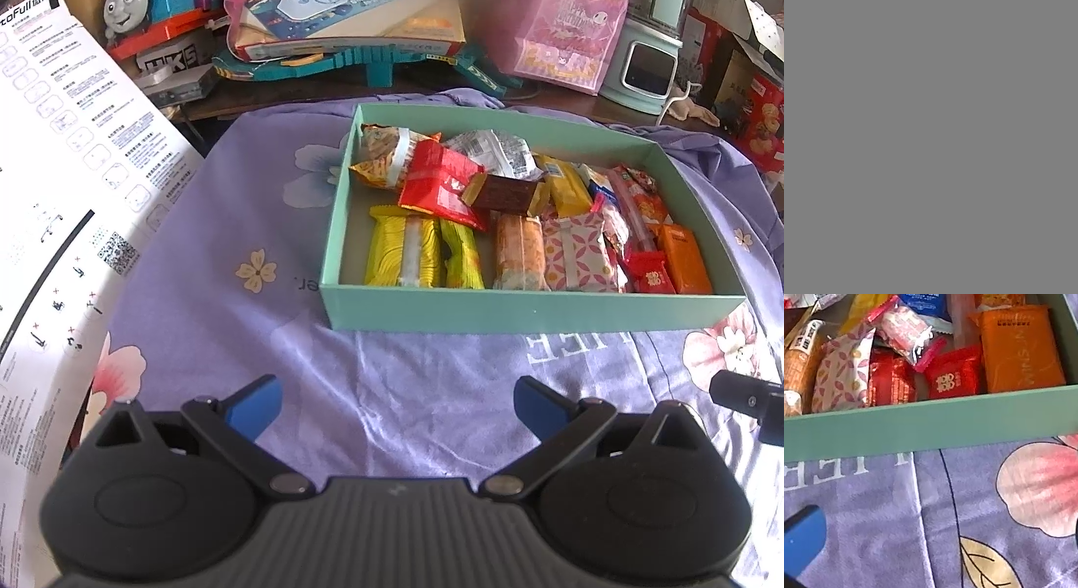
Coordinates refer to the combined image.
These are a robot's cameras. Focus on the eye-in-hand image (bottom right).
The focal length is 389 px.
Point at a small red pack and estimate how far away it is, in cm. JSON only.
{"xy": [953, 378], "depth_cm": 28.2}
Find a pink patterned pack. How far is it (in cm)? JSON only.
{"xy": [844, 372], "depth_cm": 28.7}
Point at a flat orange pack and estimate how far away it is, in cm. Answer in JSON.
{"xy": [1021, 349], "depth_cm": 28.9}
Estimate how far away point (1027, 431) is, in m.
0.267
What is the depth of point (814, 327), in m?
0.317
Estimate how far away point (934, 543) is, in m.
0.240
